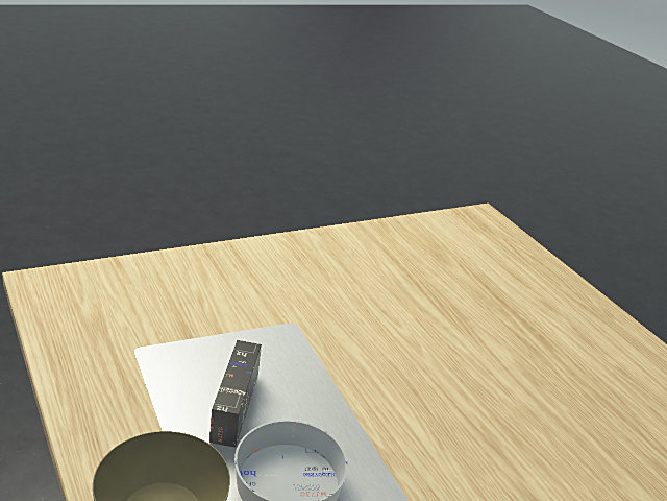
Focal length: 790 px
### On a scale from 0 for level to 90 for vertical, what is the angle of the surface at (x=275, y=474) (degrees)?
0

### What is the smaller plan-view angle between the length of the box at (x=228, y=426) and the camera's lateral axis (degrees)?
83

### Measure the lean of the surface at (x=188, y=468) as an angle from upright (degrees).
40

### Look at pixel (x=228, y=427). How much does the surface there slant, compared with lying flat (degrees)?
90

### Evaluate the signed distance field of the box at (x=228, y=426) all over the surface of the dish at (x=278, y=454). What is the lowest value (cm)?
2

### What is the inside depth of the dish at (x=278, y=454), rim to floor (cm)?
4

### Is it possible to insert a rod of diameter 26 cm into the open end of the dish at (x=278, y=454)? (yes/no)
no

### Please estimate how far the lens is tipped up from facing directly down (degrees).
59

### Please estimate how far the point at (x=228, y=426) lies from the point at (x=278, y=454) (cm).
8

